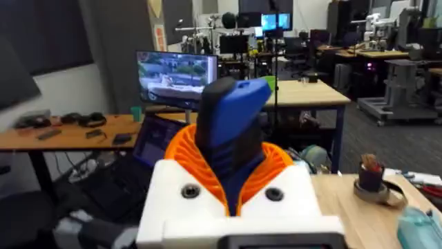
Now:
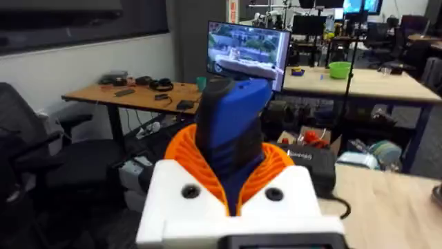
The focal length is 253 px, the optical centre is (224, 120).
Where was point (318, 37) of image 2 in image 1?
[244, 54]
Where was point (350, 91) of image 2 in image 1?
[278, 102]
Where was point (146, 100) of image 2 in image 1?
[76, 139]
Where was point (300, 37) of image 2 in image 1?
[228, 55]
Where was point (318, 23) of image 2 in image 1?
[241, 42]
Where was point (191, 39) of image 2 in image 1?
[120, 67]
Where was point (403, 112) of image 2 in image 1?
[324, 114]
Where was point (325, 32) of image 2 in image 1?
[249, 49]
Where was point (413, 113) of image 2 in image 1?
[331, 114]
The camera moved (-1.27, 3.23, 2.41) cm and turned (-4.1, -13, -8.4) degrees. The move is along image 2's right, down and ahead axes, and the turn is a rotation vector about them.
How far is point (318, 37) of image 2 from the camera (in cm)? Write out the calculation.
Same point in image 1: (244, 54)
Lens distortion: small
With the camera's turn undone = (244, 54) rotated by (4.1, 13, 8.4) degrees = (317, 39)
Shift in y = 39 − 37 = 2 px, too small to triangulate
Estimated depth ≈ 504.7 cm
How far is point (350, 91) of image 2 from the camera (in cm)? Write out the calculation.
Same point in image 1: (278, 102)
Lens distortion: small
With the camera's turn undone = (278, 102) rotated by (4.1, 13, 8.4) degrees = (346, 95)
Shift in x = 346 − 350 = -4 px, too small to triangulate
Estimated depth ≈ 204.8 cm
